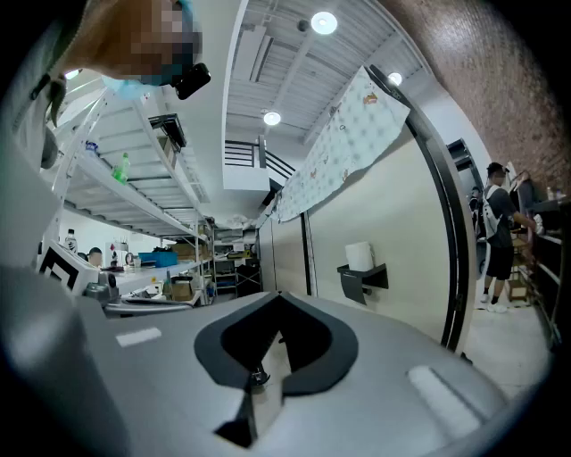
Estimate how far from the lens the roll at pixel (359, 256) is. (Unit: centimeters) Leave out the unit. 45.2
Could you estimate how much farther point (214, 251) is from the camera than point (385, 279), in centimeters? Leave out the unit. 279.3
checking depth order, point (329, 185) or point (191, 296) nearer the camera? point (329, 185)
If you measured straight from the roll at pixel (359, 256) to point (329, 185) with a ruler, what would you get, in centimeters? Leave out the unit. 41.1
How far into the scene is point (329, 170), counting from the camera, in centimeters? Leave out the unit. 68.4
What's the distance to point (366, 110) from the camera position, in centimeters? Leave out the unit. 37.2
